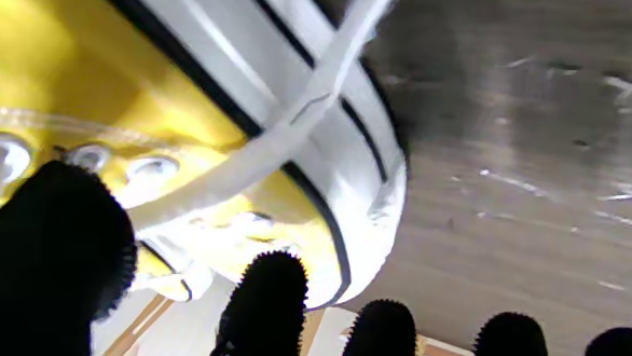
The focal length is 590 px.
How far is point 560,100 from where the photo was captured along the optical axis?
0.136 meters

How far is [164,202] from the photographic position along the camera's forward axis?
0.128 m

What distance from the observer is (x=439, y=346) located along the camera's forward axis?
0.427 metres

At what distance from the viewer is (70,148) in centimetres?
11.8

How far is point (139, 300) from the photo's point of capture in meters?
0.537

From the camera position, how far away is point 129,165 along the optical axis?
4.89 inches

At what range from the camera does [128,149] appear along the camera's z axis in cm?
12.2

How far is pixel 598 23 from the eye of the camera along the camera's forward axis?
11.1 cm

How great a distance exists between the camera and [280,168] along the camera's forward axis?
0.427ft
